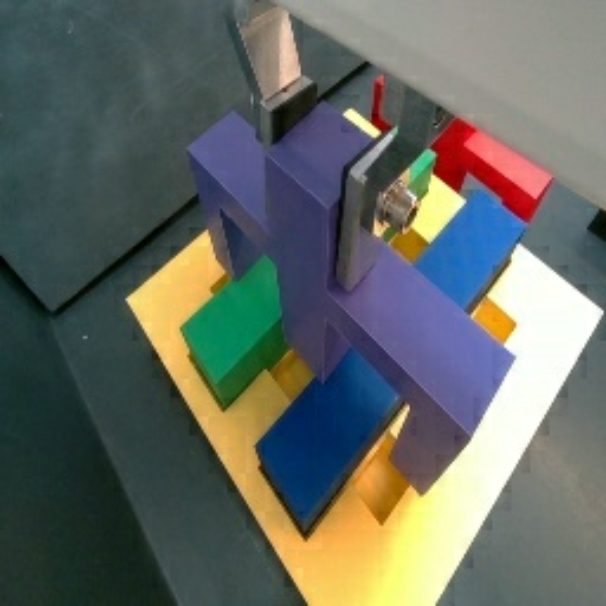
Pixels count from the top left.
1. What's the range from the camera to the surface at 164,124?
around 34.4cm
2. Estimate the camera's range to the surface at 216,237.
around 21.4cm
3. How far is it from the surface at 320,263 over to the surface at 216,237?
around 9.6cm
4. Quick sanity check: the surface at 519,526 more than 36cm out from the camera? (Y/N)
N
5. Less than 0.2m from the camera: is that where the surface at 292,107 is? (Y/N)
Y
